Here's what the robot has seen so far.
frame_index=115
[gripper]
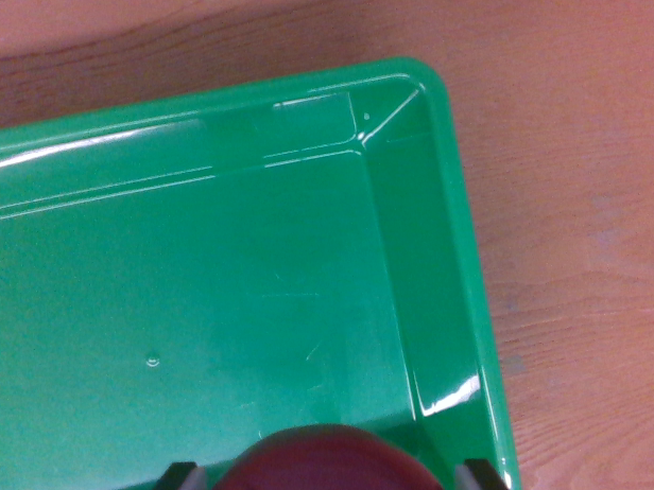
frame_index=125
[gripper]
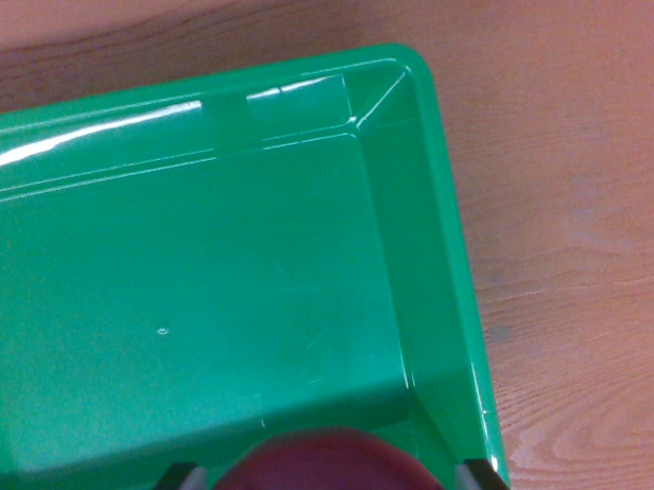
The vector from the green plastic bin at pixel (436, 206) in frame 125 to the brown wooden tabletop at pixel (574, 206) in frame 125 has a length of 18.8cm.
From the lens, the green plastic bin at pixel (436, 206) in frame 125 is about 36.6cm away.
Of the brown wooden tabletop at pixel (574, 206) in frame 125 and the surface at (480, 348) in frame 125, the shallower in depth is the surface at (480, 348) in frame 125.
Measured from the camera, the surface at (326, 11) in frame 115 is 44.5cm away.
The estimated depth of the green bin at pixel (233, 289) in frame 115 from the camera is 45.0cm.
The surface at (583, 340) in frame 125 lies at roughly 51.2cm from the camera.
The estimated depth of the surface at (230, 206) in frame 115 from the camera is 44.6cm.
